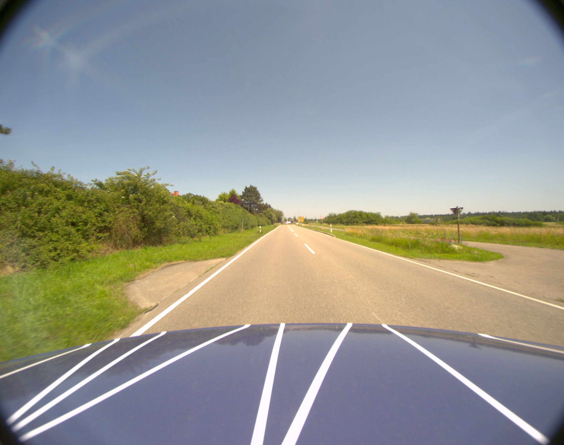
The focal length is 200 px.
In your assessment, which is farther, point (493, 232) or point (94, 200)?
point (493, 232)

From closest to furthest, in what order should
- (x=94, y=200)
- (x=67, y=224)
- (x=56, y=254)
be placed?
(x=56, y=254), (x=67, y=224), (x=94, y=200)

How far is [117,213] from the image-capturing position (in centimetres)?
1027

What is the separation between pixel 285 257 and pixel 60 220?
906cm

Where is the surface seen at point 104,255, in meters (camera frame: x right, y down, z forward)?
(-8.33, 1.46, 9.26)

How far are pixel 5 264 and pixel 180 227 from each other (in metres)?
8.53

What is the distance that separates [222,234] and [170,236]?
11.2m

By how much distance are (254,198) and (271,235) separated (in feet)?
121

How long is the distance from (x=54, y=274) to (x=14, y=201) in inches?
126

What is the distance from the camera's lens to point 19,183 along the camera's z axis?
24.7 feet

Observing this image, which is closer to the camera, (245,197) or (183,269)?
(183,269)

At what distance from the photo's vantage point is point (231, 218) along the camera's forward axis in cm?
2804

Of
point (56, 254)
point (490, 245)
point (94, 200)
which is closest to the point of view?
point (56, 254)

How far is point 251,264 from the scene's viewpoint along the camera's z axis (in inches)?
312

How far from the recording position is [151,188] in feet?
40.4

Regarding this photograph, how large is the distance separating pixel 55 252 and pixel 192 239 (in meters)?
10.5

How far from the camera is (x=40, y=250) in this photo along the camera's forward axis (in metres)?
6.62

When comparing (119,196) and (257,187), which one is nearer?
(119,196)

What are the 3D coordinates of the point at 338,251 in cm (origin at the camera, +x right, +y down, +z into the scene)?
(313, 150, 1127)

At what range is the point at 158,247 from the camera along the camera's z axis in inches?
497

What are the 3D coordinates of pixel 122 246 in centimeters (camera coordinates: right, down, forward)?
(-834, 113, 1031)

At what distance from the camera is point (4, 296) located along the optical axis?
15.0 feet

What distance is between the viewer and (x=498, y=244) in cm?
1332
